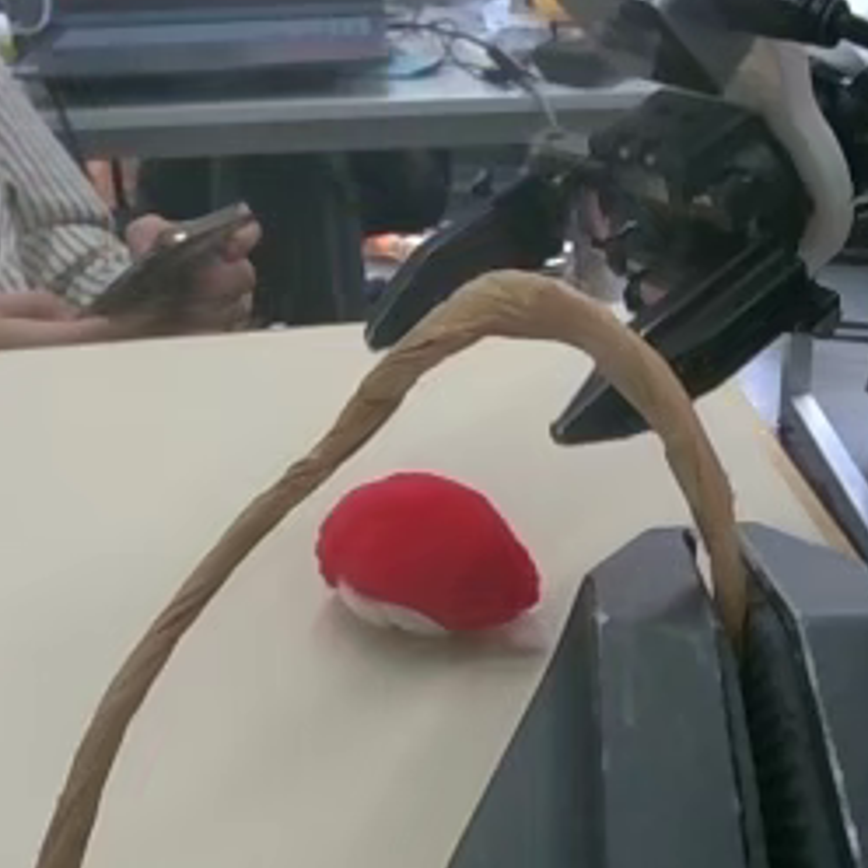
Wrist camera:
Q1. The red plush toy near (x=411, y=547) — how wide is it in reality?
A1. 6.4 centimeters

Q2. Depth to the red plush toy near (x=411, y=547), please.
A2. 40.8 centimeters

